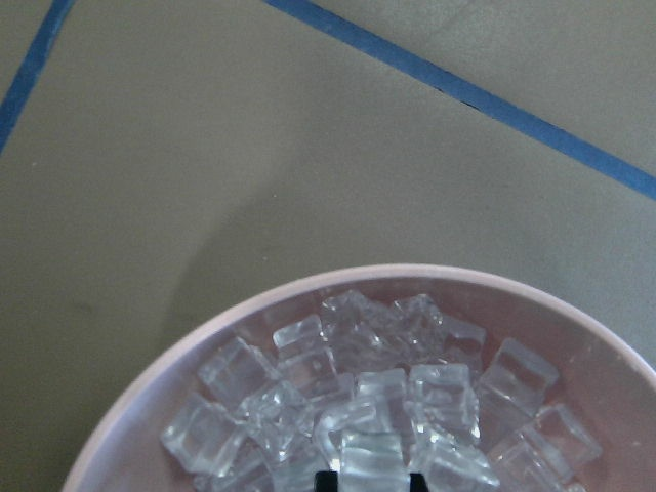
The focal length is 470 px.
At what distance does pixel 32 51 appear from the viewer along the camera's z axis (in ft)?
0.719

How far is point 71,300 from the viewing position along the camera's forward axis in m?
0.222

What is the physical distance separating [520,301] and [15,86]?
235 mm

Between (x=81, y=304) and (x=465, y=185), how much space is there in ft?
0.629

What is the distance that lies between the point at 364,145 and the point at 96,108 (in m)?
0.127

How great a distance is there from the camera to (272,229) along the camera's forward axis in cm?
22.6

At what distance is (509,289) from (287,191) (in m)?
0.124

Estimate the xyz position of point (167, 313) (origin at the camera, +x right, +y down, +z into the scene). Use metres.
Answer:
(-0.077, 0.033, 0.225)

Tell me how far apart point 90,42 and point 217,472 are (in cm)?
19.8

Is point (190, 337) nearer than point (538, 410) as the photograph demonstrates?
Yes

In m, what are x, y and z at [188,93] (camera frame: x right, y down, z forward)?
(-0.066, -0.071, 0.223)

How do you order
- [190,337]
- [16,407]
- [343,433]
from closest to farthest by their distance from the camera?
[190,337] → [343,433] → [16,407]

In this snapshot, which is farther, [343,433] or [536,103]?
[536,103]

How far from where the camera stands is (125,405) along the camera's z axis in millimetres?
128

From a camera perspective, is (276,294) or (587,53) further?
(587,53)

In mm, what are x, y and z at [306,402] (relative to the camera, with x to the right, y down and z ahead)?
(-8, 58, 176)

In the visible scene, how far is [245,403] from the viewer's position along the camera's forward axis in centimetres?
17.3

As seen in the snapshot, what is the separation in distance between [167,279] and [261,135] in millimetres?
81

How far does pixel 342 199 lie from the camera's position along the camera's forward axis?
227mm

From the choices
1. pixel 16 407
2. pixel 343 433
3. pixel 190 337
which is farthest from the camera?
pixel 16 407

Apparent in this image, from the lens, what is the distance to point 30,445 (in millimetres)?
222

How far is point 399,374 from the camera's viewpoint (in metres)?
0.179

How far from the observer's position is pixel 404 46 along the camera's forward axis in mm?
227
